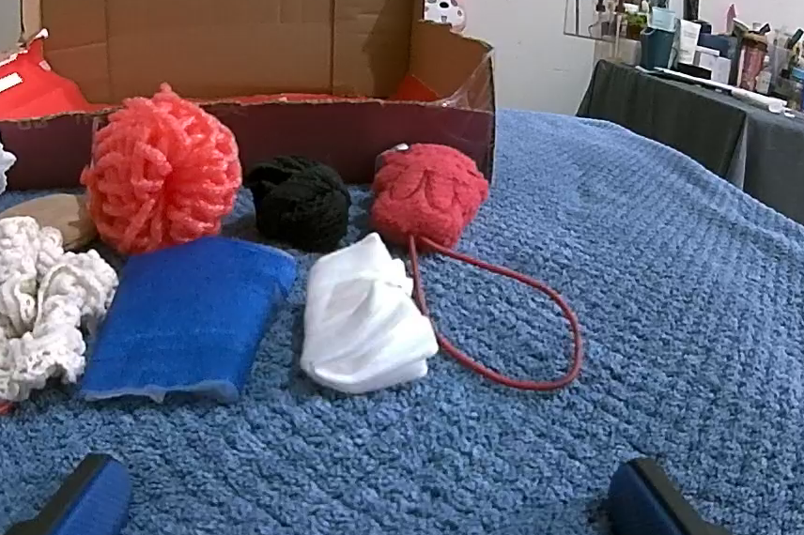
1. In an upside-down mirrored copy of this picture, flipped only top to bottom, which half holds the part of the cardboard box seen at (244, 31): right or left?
Left.
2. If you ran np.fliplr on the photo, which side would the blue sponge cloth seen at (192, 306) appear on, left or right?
Right.
